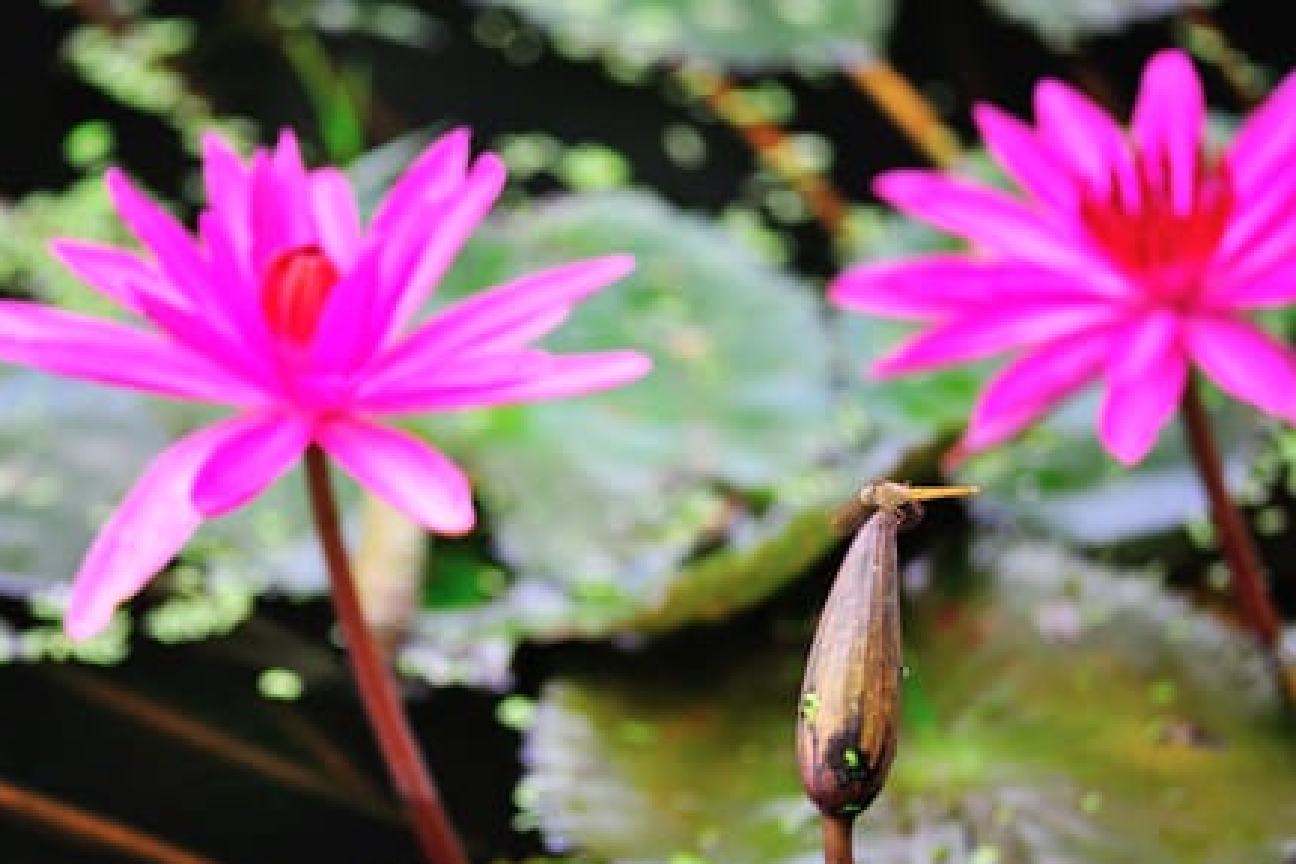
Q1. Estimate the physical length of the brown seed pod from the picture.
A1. Around 0.070 m long.

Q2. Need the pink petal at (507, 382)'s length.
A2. close to 0.072 m

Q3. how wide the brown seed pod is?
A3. Just about 0.019 m.

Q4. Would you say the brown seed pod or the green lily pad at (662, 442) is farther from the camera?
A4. My answer is the green lily pad.

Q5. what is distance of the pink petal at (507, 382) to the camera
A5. Close to 0.725 m.

